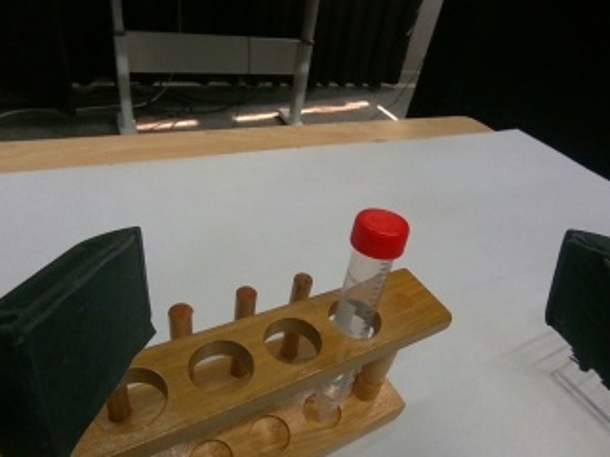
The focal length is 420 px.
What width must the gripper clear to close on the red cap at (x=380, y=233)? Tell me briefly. The real-world width of the red cap at (x=380, y=233) is close to 1.9 cm.
